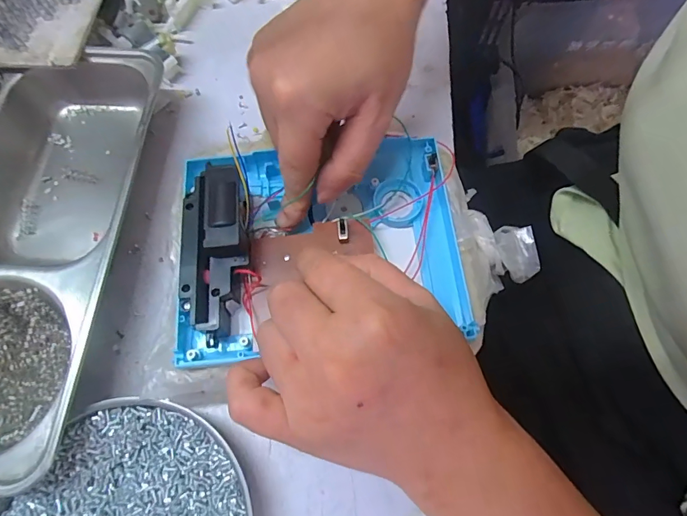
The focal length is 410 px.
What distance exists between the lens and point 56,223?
291 mm

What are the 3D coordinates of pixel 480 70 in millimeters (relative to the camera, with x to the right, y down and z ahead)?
(323, -441, 973)

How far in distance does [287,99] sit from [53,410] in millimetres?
198

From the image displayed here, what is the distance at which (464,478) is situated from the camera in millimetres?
169

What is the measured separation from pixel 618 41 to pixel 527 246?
0.782 meters

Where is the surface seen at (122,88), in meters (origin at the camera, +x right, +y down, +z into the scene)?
(-0.166, -0.127, 0.311)

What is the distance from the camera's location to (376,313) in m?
0.159

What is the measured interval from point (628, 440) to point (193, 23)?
48.0 centimetres

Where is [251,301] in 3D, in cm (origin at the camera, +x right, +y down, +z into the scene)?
(-5.2, 2.5, 23.6)

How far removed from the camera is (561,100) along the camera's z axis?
3.028 feet

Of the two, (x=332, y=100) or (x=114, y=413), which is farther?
(x=114, y=413)

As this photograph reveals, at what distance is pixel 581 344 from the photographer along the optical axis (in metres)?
0.318

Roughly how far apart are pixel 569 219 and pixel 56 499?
0.381m

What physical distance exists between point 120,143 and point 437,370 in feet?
0.933

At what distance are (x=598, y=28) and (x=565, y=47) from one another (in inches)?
2.74

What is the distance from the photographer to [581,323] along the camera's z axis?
0.321 metres

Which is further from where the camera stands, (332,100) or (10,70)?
(10,70)

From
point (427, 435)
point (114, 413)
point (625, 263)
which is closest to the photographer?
point (427, 435)

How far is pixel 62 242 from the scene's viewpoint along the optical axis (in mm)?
287

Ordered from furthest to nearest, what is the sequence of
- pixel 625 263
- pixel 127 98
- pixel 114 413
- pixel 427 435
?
pixel 127 98, pixel 625 263, pixel 114 413, pixel 427 435

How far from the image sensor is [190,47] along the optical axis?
354 millimetres

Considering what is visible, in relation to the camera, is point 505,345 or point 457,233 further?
point 505,345

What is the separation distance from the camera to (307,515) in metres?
0.232
